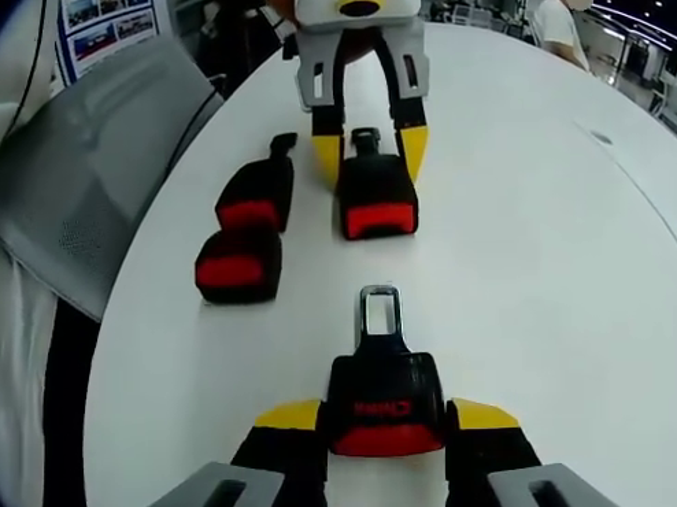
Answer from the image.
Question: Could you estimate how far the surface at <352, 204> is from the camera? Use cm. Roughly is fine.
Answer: 18 cm

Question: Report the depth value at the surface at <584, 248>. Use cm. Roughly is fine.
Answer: 18 cm

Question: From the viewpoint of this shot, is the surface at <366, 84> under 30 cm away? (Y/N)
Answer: N

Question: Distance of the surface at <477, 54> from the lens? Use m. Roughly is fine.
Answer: 0.54 m

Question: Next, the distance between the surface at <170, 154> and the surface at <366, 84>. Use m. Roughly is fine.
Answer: 0.31 m

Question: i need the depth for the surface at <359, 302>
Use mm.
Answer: 165 mm

